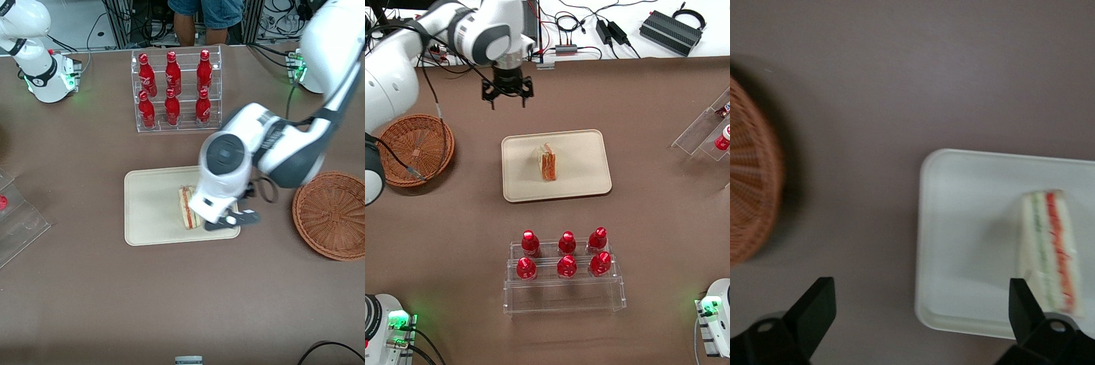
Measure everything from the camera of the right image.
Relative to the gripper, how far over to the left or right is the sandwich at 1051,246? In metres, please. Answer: That's 0.131 metres right.
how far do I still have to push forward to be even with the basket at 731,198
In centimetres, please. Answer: That'd be 24.5 centimetres.
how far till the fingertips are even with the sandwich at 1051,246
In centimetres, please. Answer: I'd say 16.1 centimetres.
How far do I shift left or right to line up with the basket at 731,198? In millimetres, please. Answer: Approximately 282 millimetres left.
